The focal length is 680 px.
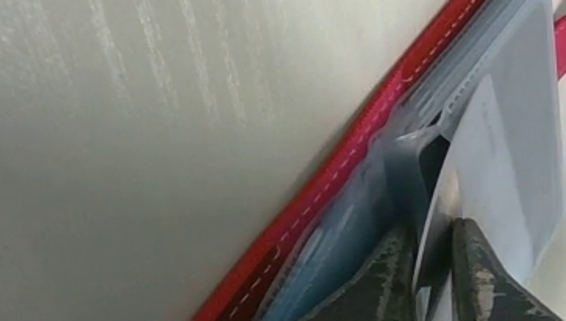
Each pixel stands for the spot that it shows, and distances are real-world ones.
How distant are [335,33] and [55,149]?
5.2 centimetres

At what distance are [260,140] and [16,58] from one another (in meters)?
0.041

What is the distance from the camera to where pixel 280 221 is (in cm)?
12.1

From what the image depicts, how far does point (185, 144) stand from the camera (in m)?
0.102

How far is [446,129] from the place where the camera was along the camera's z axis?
144 millimetres

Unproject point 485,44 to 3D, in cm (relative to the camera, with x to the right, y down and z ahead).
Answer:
(4.6, -2.6, 14.7)

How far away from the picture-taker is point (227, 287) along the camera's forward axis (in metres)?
0.115

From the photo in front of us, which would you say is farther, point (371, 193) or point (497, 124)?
point (497, 124)

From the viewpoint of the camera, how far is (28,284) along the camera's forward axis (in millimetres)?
91

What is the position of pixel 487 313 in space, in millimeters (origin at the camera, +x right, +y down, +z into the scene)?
(27, 20, 86)

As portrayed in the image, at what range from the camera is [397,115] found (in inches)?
5.36

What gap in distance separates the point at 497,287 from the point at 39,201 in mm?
61

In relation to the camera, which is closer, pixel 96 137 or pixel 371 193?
pixel 96 137

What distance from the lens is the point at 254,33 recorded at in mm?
106

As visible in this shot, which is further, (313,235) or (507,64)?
(507,64)

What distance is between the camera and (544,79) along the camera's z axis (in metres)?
0.178

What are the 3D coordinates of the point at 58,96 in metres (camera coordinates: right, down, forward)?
(-0.025, -0.008, 0.086)

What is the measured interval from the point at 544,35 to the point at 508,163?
0.118 ft

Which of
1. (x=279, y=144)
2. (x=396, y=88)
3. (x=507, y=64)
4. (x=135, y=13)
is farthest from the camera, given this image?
(x=507, y=64)

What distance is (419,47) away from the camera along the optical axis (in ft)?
0.455

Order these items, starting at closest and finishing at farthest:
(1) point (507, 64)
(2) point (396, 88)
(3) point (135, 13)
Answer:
(3) point (135, 13), (2) point (396, 88), (1) point (507, 64)

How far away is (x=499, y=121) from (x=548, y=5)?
34 millimetres
